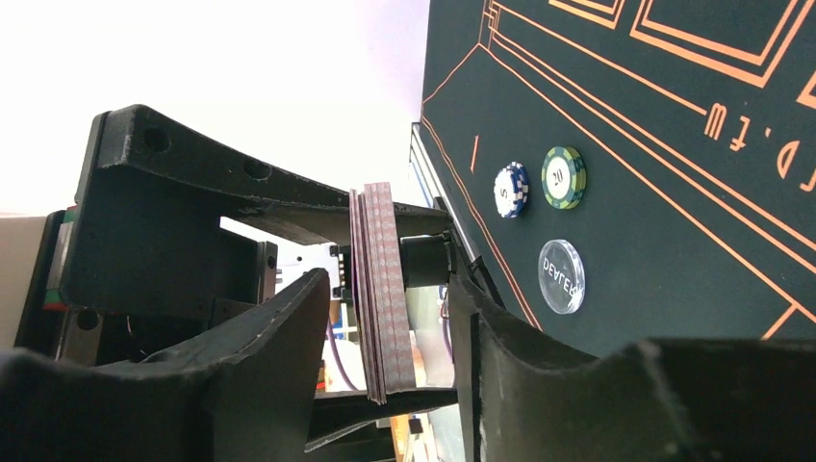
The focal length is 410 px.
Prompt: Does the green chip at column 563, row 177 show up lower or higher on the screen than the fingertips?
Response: higher

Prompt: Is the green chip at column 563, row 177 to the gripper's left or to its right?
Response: right

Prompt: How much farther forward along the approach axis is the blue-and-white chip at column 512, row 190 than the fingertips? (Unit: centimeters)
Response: 14.7 centimeters

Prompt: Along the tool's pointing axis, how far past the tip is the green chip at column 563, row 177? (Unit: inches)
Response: 4.4 inches

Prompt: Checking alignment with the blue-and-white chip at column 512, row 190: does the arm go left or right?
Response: right

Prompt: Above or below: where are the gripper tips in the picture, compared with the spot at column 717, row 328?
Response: above

